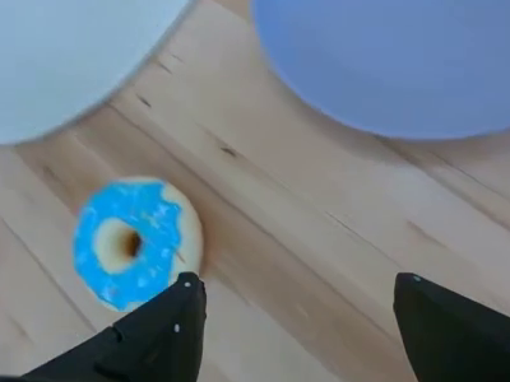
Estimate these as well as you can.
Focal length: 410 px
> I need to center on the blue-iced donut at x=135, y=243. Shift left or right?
left
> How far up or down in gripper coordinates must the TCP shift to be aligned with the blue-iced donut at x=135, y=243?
down 1.8 in
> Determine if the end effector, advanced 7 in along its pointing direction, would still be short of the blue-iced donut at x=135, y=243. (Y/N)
N
